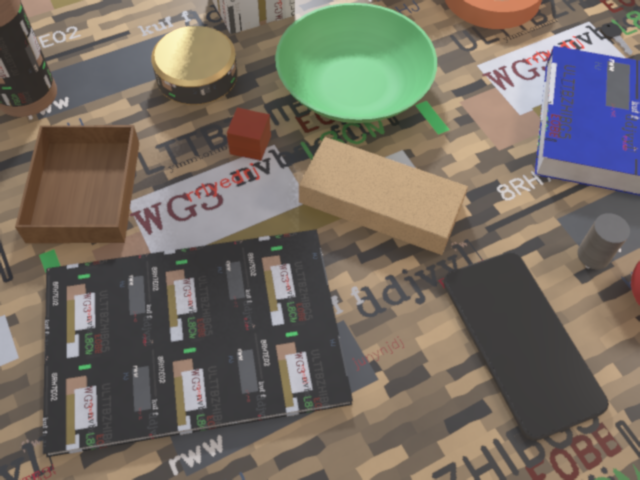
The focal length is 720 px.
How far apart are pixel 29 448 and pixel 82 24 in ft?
1.540

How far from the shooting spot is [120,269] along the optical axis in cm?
62.1

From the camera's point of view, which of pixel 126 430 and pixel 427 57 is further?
pixel 427 57

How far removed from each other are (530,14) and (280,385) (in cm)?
51.0

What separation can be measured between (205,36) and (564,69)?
1.211 feet

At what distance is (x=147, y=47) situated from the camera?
30.55 inches

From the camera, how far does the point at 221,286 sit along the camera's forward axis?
61.4cm

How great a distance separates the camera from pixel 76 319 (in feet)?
1.953

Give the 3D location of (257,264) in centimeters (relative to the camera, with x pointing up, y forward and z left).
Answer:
(-2.1, 62.6, 5.5)

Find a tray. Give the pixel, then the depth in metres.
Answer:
[79, 184], 0.676 metres

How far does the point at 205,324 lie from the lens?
595 mm

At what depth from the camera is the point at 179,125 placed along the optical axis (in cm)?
71.9

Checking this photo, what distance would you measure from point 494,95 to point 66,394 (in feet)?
1.654

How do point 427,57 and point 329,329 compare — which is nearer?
point 329,329

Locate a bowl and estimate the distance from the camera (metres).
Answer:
[356,62], 0.764 metres

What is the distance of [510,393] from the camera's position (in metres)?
0.569

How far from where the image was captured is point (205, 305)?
604 mm

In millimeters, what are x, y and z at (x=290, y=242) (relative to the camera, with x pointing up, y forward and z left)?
(-2, 638, 26)

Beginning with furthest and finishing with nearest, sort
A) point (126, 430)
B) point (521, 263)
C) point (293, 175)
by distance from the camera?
point (293, 175) → point (521, 263) → point (126, 430)
